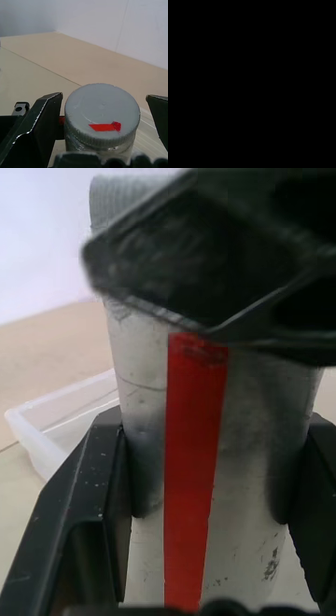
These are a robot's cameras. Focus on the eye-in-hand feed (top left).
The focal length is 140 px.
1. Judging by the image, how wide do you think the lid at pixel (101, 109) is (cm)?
I'd say 4.3 centimetres.
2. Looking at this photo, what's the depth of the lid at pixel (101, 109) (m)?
Estimated at 0.074 metres.
